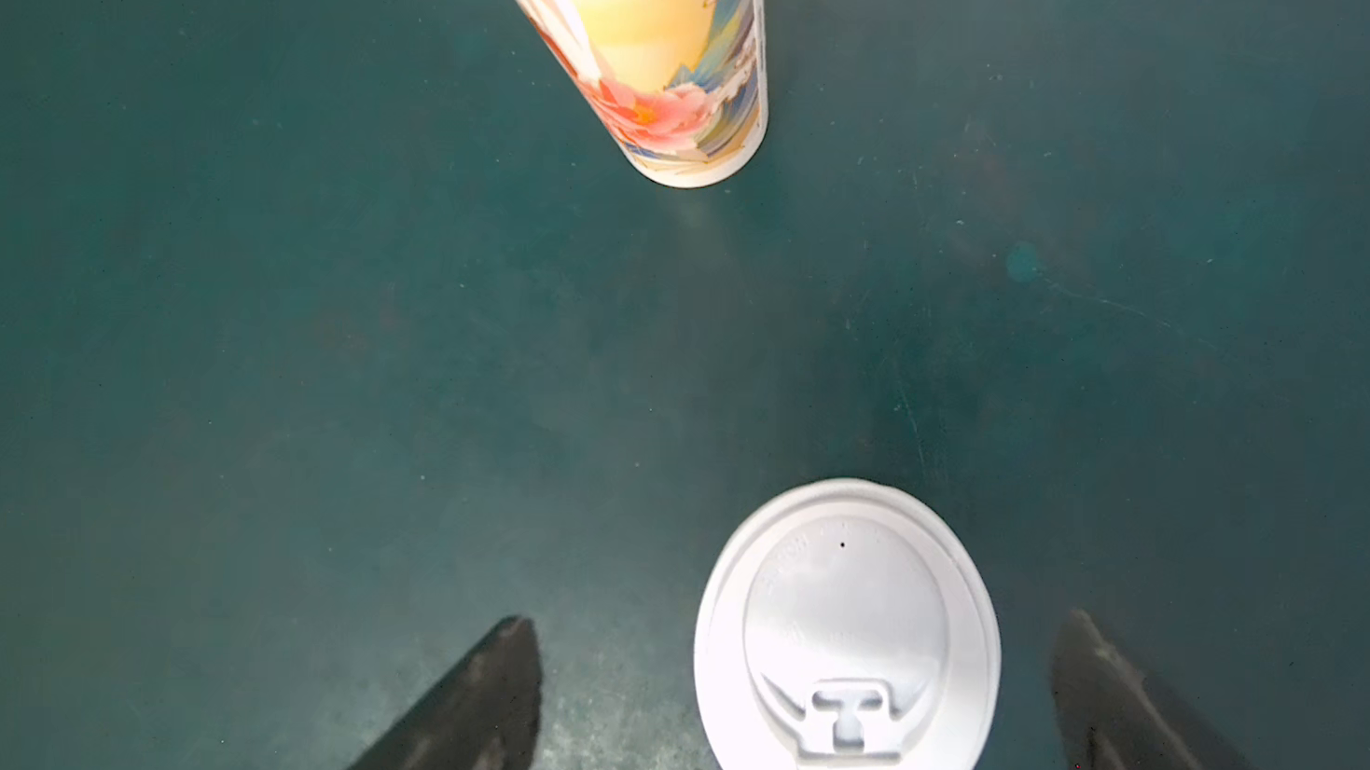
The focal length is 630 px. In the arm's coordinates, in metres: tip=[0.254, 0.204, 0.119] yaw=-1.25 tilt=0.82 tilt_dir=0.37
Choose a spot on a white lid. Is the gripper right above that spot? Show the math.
White lid: at (845, 635)
Where the gripper would land: (793, 606)
Gap right in the image ≈ 0.016 m
Gap up in the image ≈ -0.007 m
Image right, in the arm's axes = (cos(yaw), sin(yaw)) = (cos(-1.25), sin(-1.25)) = (0.315, -0.949)
Image up, in the arm's axes = (-sin(yaw), cos(yaw)) = (0.949, 0.315)
Move = gap right · image right + gap up · image up = 0.016 · (0.315, -0.949) + (-0.007) · (0.949, 0.315) = (-0.002, -0.017) m
Target = tip + move = (0.254, 0.204) + (-0.002, -0.017) = (0.252, 0.187) m
Length of the move = √((-0.002)² + (-0.017)²) = 0.017 m
Lined up (within 0.02 m)? 0.017 < 0.02, so yes
